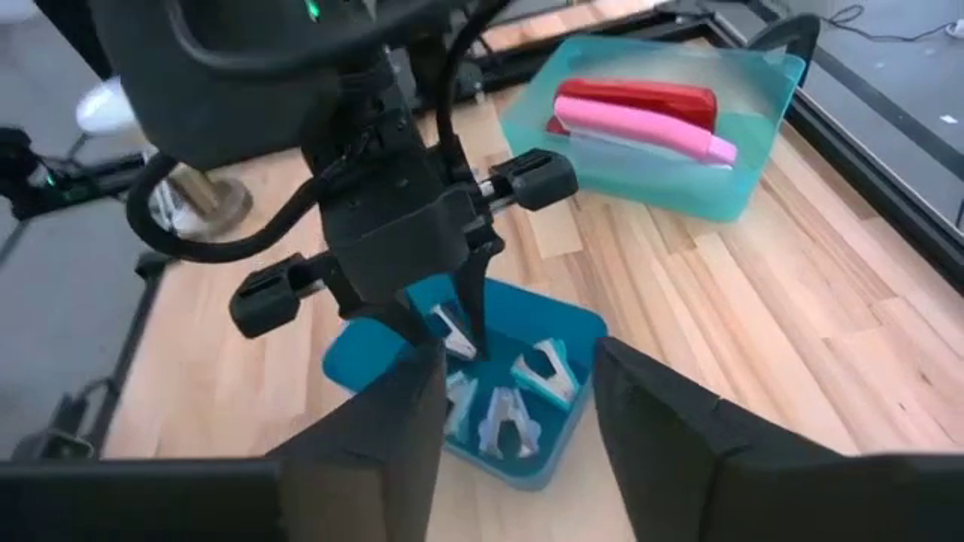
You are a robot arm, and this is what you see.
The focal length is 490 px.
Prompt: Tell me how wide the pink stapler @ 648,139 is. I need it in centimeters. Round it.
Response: 4

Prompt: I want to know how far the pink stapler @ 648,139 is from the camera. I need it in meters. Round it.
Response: 0.45

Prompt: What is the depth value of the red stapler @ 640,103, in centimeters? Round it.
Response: 49

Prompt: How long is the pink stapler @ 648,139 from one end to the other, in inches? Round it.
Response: 7

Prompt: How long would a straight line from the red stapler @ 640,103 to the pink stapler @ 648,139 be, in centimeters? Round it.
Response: 7

